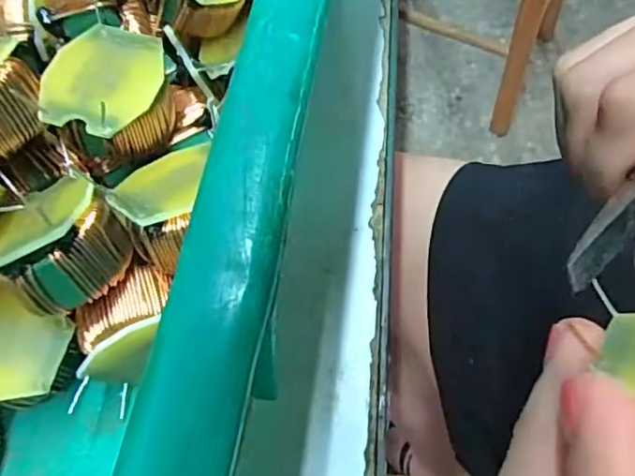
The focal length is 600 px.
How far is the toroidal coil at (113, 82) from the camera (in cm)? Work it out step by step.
Endpoints: (115, 26), (115, 157)
True size ≈ 3.1 cm
Size in pixels = 157 − 26 = 131 px
Distance = focal length × true size / size in pixels = 600 × 3.1 / 131 = 14.2 cm
